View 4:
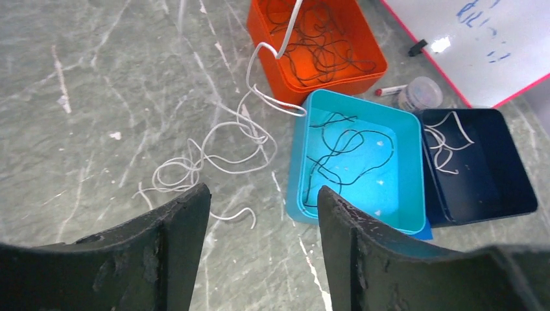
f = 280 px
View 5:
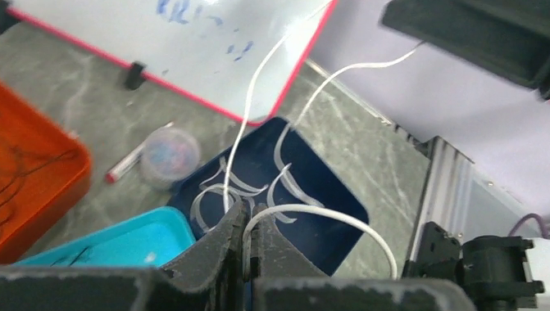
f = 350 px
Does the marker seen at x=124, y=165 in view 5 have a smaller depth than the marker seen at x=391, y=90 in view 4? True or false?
True.
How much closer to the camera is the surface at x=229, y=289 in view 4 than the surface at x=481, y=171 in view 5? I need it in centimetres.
34.0
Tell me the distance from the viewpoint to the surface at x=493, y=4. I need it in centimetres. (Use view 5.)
16.5
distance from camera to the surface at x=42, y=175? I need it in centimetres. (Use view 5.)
35.0
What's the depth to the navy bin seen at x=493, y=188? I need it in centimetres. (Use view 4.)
50.1
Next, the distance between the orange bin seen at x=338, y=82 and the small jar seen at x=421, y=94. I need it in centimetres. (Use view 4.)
15.1
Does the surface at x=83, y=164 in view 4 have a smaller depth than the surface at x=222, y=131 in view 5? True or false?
True.
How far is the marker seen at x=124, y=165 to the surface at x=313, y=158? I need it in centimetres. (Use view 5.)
22.7
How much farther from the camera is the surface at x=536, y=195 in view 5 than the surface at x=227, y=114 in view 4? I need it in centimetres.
26.7
